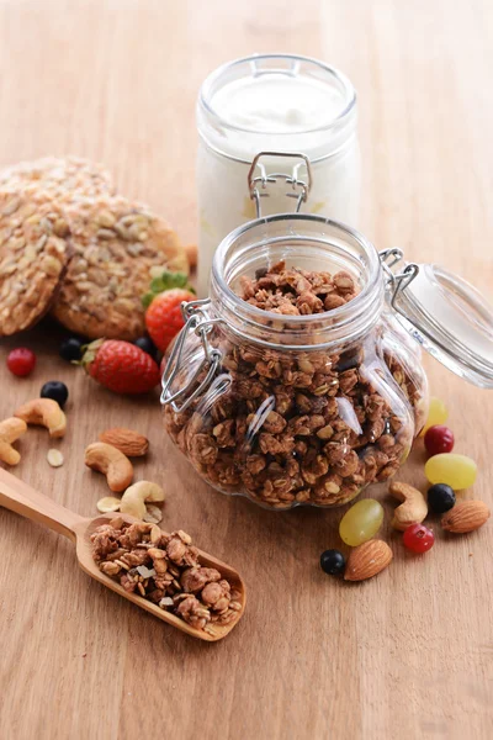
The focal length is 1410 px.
Prompt: I'm curious how wide the oat cookie at <114, 267> is. Answer in inches. Number only.
Response: 3.1

Prompt: Tell me if the glass jar with yogurt at <264, 138> would slide into a 5.2 inches opening without touching the sides.
Response: yes

Prompt: What's the as-the-crow-flies distance from the fresh strawberry at <167, 307> to the oat cookie at <114, 267>, in inches? Number only.
Response: 1.9

Prompt: In the real world, how wide is the green grape at <451, 470>, in inches? Number only.
Response: 0.7

Prompt: In this picture, how far from the camera is the glass jar with yogurt at <264, 138>, in inches? Number only.
Response: 28.6

